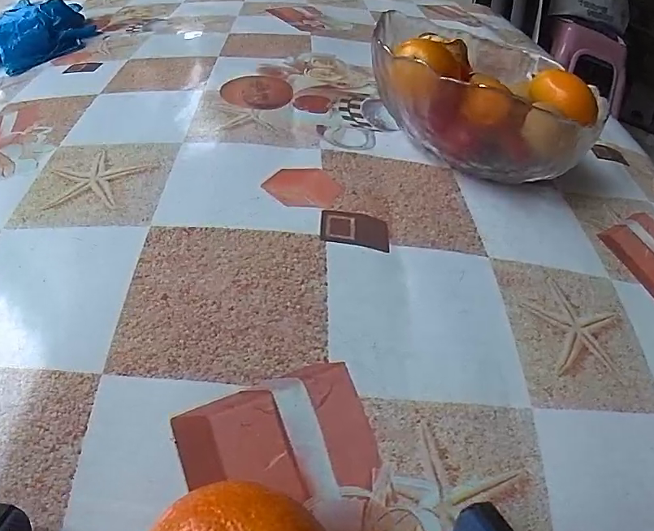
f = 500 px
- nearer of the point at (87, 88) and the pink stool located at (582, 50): the point at (87, 88)
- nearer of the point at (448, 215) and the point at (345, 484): the point at (345, 484)
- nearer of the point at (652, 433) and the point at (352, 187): the point at (652, 433)
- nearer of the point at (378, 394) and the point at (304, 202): the point at (378, 394)
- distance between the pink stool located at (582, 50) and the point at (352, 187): 161 cm
